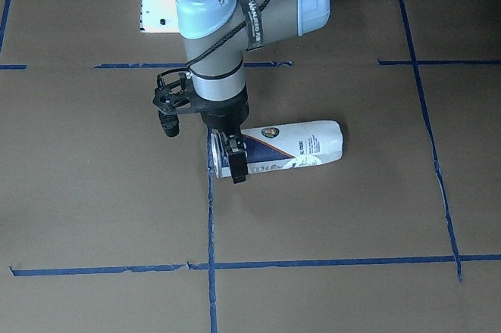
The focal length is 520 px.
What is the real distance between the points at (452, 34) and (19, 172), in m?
0.870
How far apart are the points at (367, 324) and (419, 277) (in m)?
0.118
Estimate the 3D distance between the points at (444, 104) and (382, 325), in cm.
44.2
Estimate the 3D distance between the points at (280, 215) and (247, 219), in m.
0.055
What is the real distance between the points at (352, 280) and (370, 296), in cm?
3.6
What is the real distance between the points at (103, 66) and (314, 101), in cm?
40.1
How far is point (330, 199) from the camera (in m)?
0.888
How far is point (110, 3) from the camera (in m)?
1.054
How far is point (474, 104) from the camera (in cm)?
98.2
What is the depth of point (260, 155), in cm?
84.9
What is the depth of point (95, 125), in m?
0.929
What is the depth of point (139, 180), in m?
0.887
